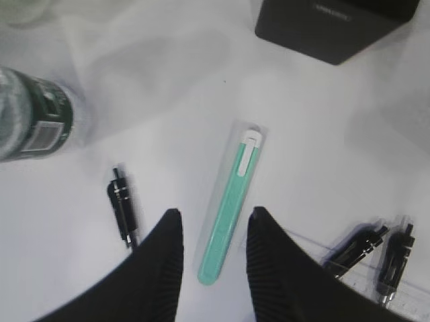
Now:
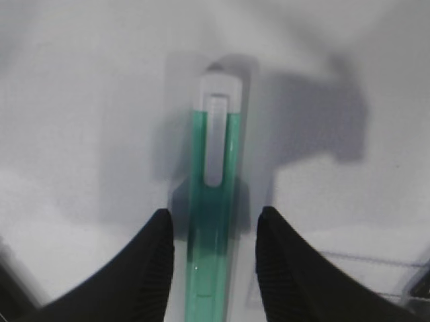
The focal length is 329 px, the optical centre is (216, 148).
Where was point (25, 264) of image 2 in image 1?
[140, 198]
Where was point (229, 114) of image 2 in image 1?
[254, 147]
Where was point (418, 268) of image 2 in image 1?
[328, 249]
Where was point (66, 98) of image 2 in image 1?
[187, 127]
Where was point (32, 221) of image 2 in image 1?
[152, 177]
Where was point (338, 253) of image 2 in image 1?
[289, 230]
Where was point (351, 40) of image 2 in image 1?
[308, 132]
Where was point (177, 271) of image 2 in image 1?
[210, 220]
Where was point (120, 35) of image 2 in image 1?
[217, 108]
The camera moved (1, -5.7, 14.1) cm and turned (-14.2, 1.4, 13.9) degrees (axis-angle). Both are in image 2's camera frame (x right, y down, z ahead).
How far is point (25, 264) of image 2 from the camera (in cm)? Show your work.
Same point in image 1: (140, 198)
Lens distortion: small
Corrected for the turn = (140, 198) rotated by (14.2, -1.4, -13.9) degrees = (137, 134)
Parallax in y = 134 − 264 = -130 px
Pixels from centre = 134 − 148 = -14 px
Depth = (focal length × move down − pixels from centre × move ahead) ÷ parallax = (329 × (-5.7) − (-14) × 14.1) ÷ (-130) = (-1875.3 − (-197.4)) ÷ (-130) = -1677.9 ÷ (-130) = 12.9 cm
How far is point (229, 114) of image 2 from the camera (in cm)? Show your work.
Same point in image 1: (254, 147)
Lens distortion: small
Corrected for the turn = (254, 147) rotated by (14.2, -1.4, -13.9) degrees = (236, 56)
Parallax in y = 56 − 114 = -58 px
Pixels from centre = 56 − 148 = -92 px
Depth = (focal length × move down − pixels from centre × move ahead) ÷ parallax = (329 × (-5.7) − (-92) × 14.1) ÷ (-58) = (-1875.3 − (-1297.2)) ÷ (-58) = -578.1 ÷ (-58) = 10.0 cm
